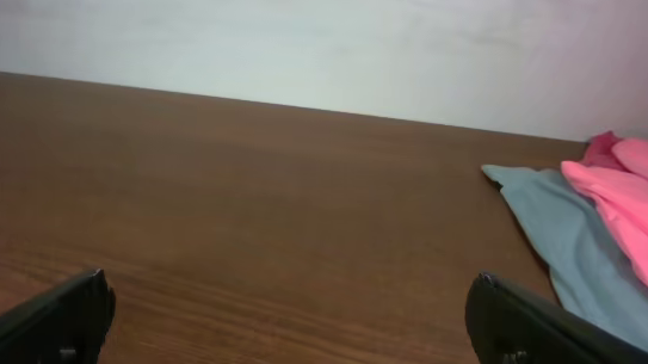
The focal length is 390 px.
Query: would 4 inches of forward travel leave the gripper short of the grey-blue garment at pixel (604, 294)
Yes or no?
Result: Yes.
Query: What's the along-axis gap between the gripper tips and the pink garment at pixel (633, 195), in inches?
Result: 10.2 inches.
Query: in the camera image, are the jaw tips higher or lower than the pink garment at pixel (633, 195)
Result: Lower.
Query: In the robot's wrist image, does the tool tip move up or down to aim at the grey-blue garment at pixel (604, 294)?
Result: Down.
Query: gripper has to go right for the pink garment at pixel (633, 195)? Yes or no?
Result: Yes.
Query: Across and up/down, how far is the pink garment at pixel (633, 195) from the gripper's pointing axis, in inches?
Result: 13.4 inches right, 5.1 inches down.
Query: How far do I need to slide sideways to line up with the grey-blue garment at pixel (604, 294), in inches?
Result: 9.9 inches right.
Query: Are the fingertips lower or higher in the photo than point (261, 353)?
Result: Higher.
